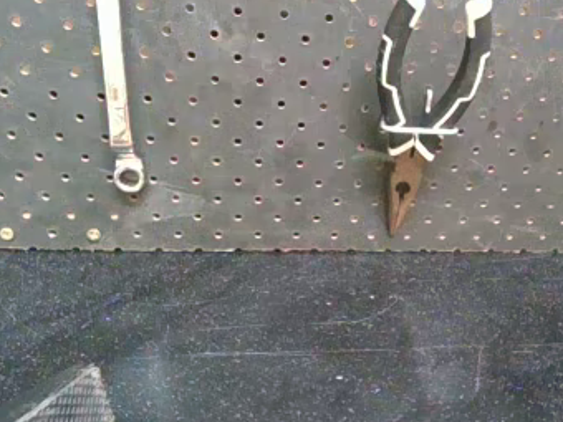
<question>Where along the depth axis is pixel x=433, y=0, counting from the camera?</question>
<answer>11.8 in.</answer>
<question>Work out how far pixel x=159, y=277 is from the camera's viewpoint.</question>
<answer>13.9 in.</answer>
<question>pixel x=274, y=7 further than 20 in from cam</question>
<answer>No.</answer>
